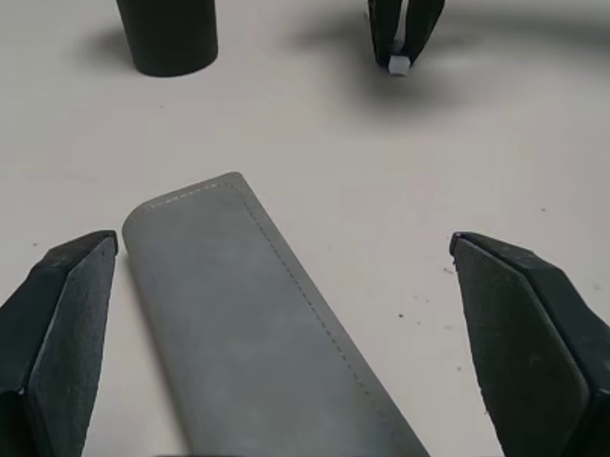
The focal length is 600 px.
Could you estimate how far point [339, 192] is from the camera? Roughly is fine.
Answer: 0.29 meters
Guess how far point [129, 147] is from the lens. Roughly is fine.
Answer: 0.33 meters
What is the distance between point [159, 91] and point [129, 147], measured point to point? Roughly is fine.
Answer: 0.07 meters
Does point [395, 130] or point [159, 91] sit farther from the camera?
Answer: point [159, 91]
